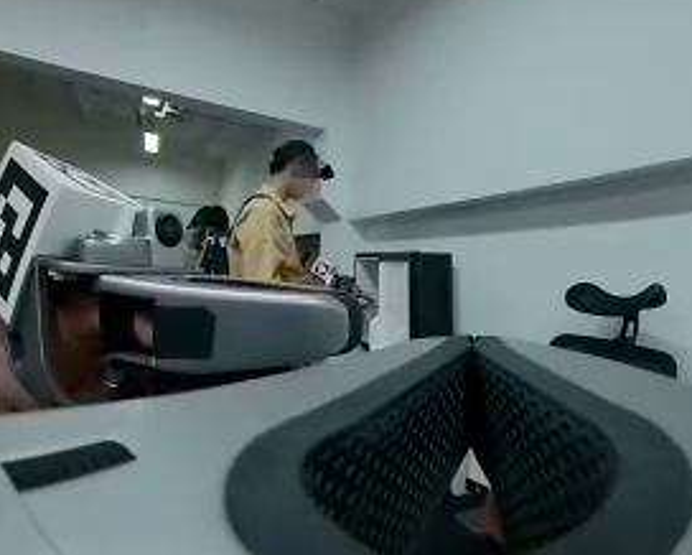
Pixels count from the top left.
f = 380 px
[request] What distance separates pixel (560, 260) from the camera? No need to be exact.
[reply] 5 feet
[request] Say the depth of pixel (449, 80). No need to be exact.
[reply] 6 feet
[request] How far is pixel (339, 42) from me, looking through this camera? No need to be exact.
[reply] 9 feet
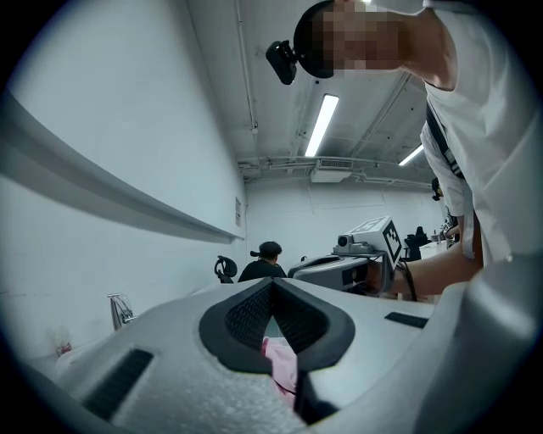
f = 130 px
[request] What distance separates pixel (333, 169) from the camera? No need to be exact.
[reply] 9 feet
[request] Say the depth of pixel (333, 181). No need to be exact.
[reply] 11 feet
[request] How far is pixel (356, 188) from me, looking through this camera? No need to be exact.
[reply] 11 feet
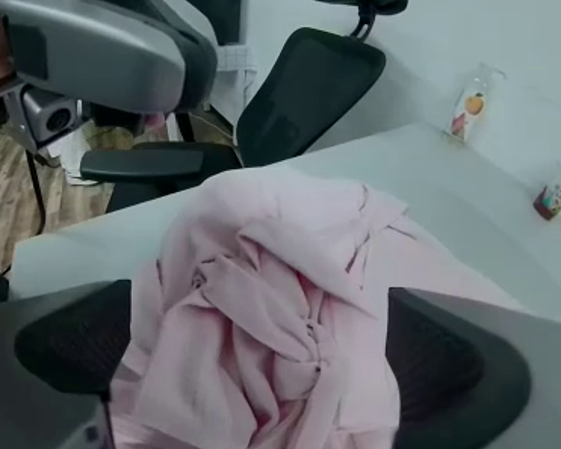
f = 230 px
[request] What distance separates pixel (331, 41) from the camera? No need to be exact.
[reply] 2 feet
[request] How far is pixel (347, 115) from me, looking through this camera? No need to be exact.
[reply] 3 feet
